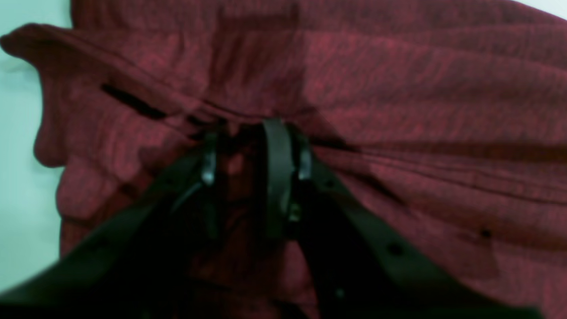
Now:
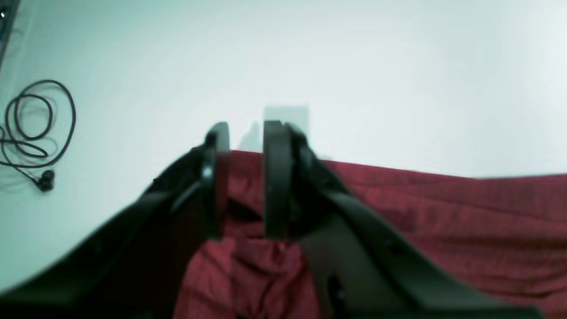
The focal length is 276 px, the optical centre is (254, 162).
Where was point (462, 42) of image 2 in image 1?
out of view
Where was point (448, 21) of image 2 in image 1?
out of view
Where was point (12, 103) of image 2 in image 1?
out of view
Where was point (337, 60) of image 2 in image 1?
out of view
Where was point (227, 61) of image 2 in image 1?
out of view
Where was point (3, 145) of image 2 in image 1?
out of view
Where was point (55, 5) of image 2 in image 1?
out of view
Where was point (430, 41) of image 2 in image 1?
out of view
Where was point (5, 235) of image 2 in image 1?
out of view
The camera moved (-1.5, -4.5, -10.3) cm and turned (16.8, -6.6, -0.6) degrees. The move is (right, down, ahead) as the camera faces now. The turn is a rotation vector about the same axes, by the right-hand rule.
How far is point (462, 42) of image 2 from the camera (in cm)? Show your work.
Same point in image 1: out of view, so can't triangulate
Depth: about 20.9 cm
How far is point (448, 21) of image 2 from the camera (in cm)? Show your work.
Same point in image 1: out of view, so can't triangulate
Depth: about 21.5 cm
